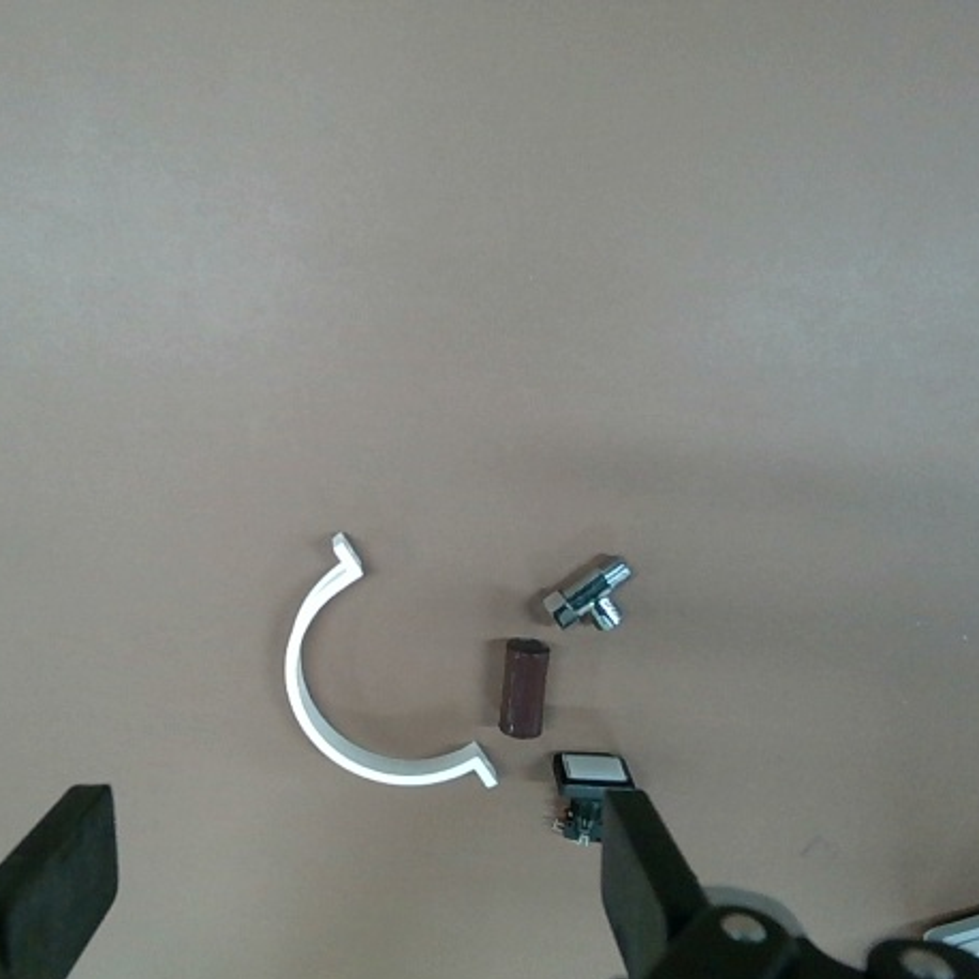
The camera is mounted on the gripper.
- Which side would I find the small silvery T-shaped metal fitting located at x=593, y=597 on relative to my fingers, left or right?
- right
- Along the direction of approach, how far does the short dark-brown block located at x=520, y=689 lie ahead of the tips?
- 14.7 inches
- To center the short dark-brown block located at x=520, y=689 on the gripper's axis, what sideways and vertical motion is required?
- right 3.2 inches, down 3.2 inches
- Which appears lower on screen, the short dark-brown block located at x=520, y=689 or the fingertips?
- the fingertips
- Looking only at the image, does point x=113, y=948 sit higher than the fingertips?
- no
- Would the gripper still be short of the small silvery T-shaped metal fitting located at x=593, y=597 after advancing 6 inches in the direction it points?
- yes
